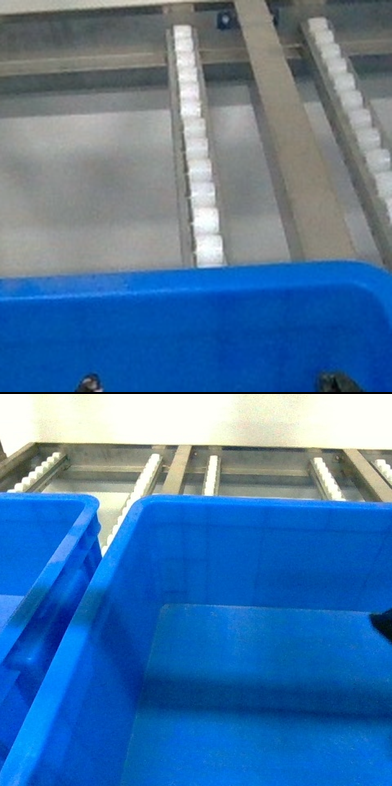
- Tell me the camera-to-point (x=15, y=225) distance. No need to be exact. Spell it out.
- one hundred eight centimetres
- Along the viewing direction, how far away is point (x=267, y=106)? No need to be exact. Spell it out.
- seventy-four centimetres
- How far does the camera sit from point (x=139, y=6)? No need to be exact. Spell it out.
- ninety-four centimetres
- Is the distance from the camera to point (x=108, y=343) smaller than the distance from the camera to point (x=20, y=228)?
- yes
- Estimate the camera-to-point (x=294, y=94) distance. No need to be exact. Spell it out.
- seventy-six centimetres
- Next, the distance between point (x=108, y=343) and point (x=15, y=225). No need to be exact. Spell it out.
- seventy-seven centimetres
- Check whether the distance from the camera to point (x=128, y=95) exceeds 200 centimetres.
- no
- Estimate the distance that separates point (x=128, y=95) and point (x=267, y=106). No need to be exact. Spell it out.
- twenty-nine centimetres
